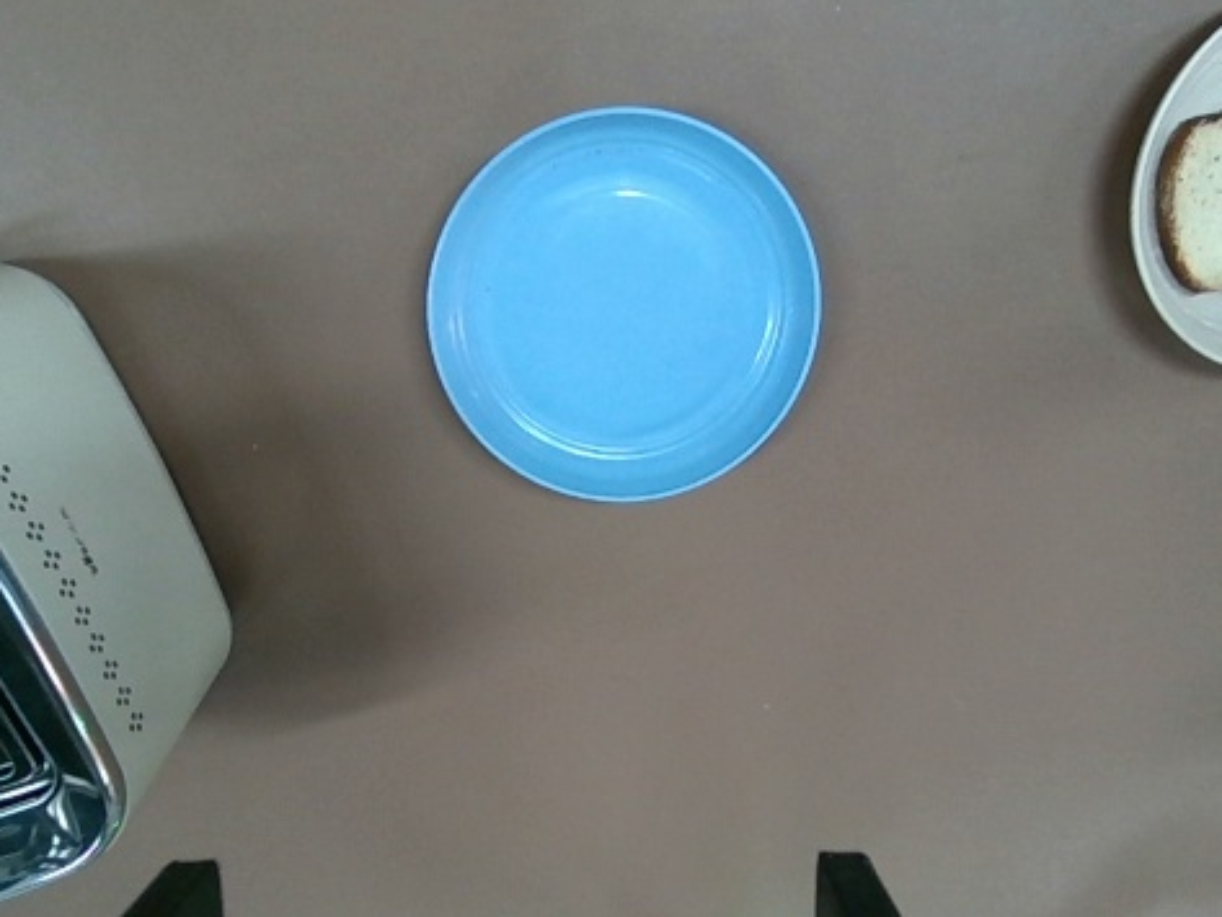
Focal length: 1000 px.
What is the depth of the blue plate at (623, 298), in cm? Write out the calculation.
Real size ≈ 19.8 cm
Edge pixels: (625, 109), (625, 499)
Size in pixels = 499 - 109 = 390 px
Depth = focal length × real size / size in pixels = 1000 × 19.8 / 390 = 50.8 cm
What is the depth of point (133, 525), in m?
0.47
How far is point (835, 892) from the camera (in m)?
0.14
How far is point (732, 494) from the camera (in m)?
0.56
